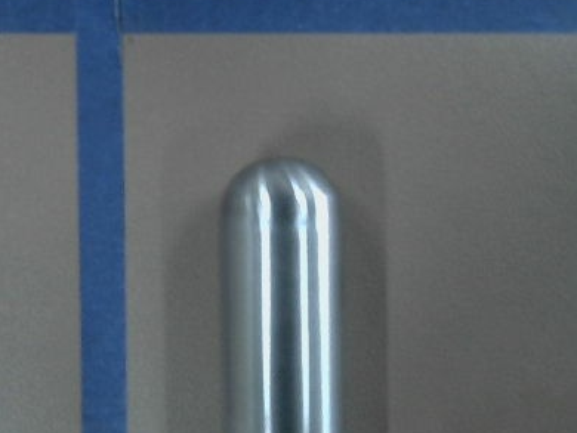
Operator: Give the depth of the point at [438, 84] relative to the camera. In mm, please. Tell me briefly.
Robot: Looks like 151 mm.
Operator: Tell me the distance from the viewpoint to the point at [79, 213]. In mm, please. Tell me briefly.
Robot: Maybe 146 mm.
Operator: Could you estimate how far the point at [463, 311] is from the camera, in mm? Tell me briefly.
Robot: Close to 153 mm.
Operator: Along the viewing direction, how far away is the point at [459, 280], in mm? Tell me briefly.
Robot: Close to 152 mm.
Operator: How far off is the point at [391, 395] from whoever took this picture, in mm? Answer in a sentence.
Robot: Its depth is about 152 mm.
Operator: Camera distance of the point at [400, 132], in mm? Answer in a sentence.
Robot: It's roughly 150 mm from the lens.
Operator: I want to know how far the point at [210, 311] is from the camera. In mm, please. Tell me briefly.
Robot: Looks like 149 mm.
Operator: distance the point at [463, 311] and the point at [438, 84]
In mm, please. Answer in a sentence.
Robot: I'd say 49 mm.
